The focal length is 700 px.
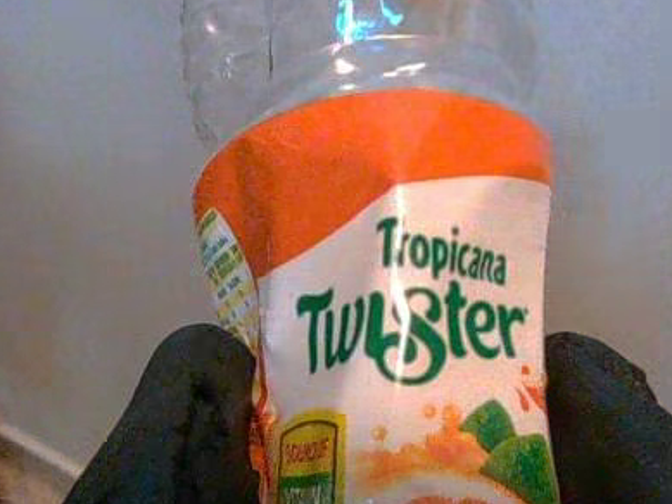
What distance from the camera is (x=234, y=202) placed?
90 millimetres

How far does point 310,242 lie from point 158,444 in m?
0.028

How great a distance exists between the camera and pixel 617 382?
0.078 metres

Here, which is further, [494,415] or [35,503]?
[35,503]

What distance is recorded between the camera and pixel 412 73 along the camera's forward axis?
92 mm

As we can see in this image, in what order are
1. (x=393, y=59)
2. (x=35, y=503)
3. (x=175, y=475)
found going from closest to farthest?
(x=175, y=475)
(x=393, y=59)
(x=35, y=503)

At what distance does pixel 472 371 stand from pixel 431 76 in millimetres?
40

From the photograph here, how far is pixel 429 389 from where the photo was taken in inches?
2.79

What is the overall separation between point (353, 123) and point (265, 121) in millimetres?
12

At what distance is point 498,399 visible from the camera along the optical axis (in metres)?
0.073

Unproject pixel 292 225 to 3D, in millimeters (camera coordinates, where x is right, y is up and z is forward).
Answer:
(-5, 3, 83)

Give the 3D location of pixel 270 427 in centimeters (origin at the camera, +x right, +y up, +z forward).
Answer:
(-0.8, -2.0, 7.9)

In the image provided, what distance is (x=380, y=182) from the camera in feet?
0.252

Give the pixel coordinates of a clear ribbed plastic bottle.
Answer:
(384, 358)

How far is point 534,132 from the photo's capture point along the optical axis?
0.086 m

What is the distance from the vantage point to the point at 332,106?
8.1 cm
